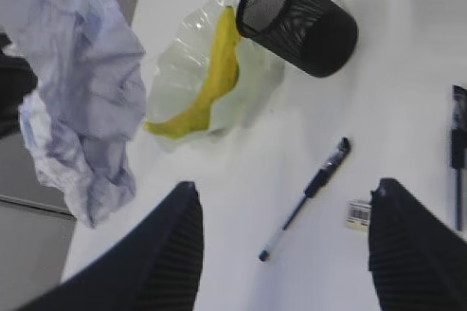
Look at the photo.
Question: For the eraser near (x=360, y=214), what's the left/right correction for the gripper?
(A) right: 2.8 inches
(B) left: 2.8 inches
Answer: A

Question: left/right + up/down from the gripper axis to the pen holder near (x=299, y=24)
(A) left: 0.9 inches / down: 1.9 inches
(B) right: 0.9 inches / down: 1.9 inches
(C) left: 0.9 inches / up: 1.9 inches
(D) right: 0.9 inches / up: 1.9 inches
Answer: B

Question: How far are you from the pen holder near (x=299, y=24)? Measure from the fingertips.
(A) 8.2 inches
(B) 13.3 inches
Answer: B

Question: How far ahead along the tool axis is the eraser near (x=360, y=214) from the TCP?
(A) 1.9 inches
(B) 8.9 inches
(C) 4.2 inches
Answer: B

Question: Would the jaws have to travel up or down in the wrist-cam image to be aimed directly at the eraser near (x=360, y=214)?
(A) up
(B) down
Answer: B

